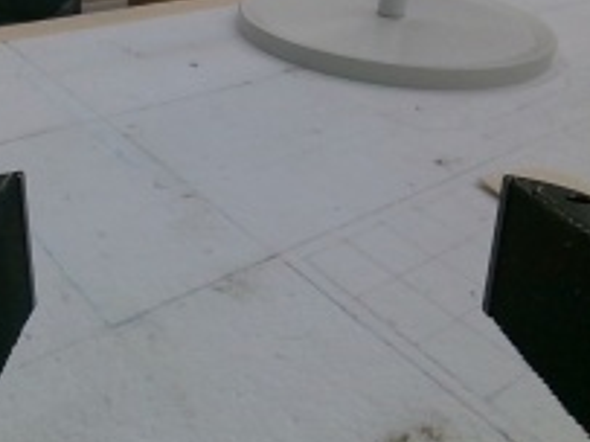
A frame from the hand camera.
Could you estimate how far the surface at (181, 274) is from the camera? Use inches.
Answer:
8.2 inches
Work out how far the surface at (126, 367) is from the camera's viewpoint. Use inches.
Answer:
6.8 inches
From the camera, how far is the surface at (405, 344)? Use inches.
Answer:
7.7 inches
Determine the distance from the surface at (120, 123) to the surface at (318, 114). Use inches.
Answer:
3.9 inches
